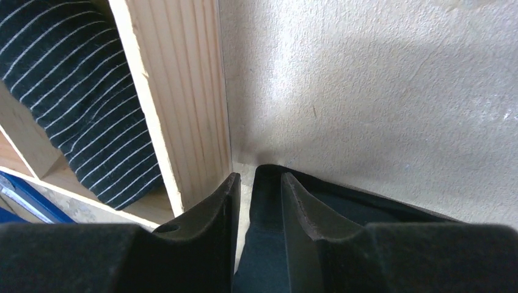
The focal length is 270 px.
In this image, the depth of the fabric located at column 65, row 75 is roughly 10.6 centimetres.
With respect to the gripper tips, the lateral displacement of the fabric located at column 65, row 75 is 7.9 centimetres to the left.
